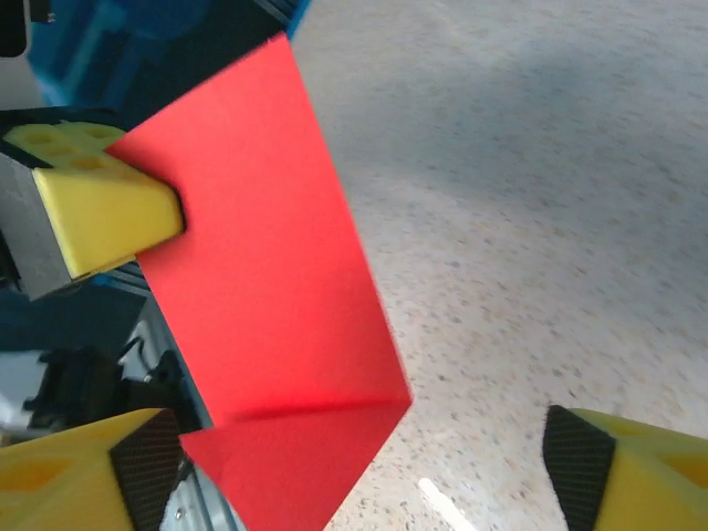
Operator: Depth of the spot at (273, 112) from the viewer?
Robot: The spot at (273, 112) sits about 11.1 centimeters away.
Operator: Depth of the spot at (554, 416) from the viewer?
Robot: The spot at (554, 416) sits about 8.9 centimeters away.
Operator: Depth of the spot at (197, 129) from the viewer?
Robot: The spot at (197, 129) sits about 12.3 centimeters away.
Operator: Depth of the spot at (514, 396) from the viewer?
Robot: The spot at (514, 396) sits about 22.9 centimeters away.
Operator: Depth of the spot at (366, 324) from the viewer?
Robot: The spot at (366, 324) sits about 12.3 centimeters away.
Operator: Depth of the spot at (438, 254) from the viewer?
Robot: The spot at (438, 254) sits about 30.3 centimeters away.
